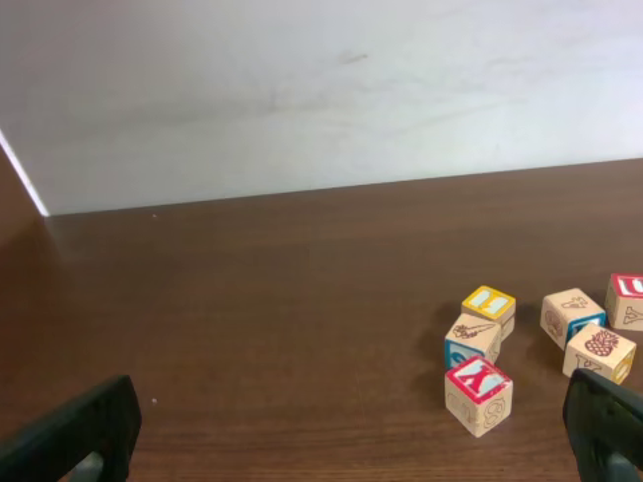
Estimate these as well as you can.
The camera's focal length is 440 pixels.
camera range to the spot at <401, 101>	22.3 inches
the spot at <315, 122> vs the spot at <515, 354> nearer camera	the spot at <515, 354>
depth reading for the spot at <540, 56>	20.3 inches
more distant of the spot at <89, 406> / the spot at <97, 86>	the spot at <97, 86>
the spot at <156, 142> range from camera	25.3 inches
